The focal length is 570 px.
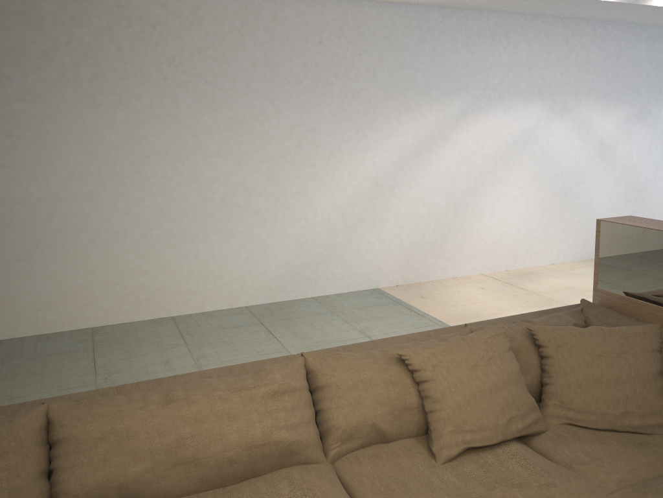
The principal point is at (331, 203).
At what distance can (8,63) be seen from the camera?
12.6 ft

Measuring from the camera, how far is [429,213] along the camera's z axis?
532cm

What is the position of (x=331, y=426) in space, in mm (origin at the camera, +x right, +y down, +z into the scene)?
(-1, 716, 1841)

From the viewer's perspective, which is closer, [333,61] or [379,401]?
[379,401]

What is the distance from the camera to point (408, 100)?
16.7ft

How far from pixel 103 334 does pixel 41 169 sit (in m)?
1.24

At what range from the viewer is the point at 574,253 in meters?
6.12

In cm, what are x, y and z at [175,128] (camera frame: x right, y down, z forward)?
(-118, -57, 432)

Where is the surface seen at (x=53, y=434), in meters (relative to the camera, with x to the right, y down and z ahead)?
(-0.77, 0.64, 1.59)

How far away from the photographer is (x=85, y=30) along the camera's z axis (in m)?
4.00

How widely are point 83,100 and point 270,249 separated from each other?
5.93ft

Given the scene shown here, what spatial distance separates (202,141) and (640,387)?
3385mm

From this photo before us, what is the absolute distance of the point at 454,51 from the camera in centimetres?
523

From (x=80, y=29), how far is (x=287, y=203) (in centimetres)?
199

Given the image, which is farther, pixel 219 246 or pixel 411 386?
pixel 219 246

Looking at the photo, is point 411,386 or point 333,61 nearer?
point 411,386

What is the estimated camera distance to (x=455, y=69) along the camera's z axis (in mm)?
5258

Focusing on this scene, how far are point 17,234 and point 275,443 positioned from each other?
3068 mm

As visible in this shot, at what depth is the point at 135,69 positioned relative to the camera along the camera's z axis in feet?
13.7

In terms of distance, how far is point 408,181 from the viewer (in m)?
5.19

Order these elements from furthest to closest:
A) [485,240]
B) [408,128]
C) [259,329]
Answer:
1. [485,240]
2. [408,128]
3. [259,329]

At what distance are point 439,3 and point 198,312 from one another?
3.30m

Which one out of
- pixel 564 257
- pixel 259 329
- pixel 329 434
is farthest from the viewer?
pixel 564 257
